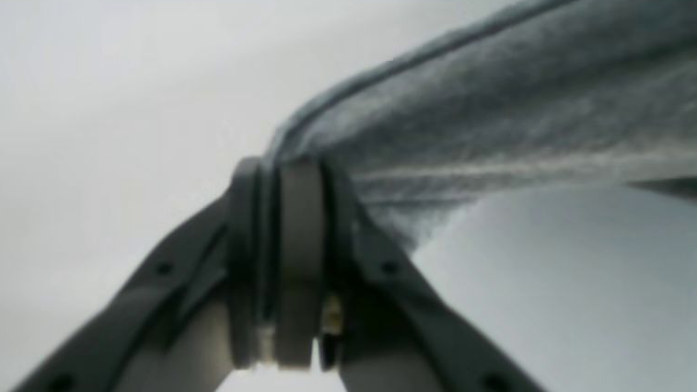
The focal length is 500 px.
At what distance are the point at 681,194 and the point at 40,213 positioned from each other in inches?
10.03

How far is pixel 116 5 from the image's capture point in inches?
7.86

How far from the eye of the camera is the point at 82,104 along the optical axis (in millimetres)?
208

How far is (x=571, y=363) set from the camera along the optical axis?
0.634 ft

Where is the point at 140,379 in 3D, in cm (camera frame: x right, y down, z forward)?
(-2.8, 2.5, 6.4)

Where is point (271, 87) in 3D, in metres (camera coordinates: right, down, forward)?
(-0.031, -0.042, 0.194)

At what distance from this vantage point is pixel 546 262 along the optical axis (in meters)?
0.189

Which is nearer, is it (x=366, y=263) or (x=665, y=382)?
(x=366, y=263)

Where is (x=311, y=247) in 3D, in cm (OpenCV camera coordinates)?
(-0.7, 0.9, 9.0)

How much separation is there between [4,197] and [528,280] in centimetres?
23.3

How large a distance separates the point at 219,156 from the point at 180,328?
135mm

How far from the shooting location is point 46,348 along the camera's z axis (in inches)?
8.99

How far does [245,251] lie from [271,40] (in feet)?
0.404

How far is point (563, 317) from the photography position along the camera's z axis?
191mm

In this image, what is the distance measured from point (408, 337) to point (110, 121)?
0.182m

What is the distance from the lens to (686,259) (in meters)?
0.181

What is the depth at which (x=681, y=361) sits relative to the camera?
0.187 m

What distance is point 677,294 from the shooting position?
184 millimetres

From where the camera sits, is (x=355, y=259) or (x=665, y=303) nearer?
(x=355, y=259)

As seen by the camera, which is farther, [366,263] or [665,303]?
[665,303]

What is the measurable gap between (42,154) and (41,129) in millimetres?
11
